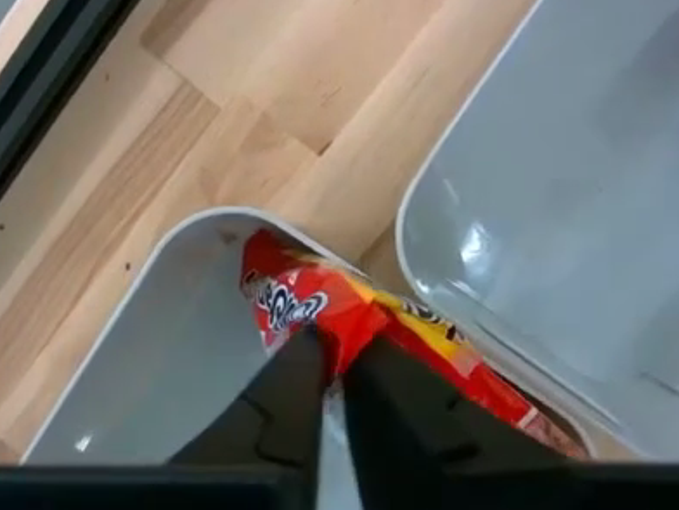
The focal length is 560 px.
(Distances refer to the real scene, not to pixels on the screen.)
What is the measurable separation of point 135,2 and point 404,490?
0.697 feet

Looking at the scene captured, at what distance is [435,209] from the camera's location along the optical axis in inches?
8.98

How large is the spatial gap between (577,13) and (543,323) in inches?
4.73

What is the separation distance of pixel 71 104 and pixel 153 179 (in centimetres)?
4.6

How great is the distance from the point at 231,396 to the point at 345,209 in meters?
0.093

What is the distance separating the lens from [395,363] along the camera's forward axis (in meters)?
0.087

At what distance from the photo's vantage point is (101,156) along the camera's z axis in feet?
0.730

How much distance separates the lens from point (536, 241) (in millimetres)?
231

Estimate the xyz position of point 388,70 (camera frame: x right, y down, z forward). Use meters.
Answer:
(0.019, -0.073, 0.222)

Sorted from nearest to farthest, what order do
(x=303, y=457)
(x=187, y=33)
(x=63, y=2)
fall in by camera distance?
(x=303, y=457)
(x=63, y=2)
(x=187, y=33)

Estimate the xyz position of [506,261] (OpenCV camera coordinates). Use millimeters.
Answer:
(66, 2, 232)

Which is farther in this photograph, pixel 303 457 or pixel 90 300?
pixel 90 300

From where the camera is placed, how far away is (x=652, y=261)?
0.766 ft

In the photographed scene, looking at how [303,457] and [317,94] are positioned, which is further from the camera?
[317,94]

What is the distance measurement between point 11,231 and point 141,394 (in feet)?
0.293

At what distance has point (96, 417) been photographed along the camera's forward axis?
22.7 cm

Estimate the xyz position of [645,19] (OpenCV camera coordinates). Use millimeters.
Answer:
(114, -88, 220)

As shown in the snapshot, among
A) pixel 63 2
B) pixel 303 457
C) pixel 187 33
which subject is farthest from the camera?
pixel 187 33

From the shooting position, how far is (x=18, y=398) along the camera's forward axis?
0.770ft

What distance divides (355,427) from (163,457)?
17.6cm

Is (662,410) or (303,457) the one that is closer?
(303,457)

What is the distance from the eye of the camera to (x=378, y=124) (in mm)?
225

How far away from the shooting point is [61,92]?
0.214m
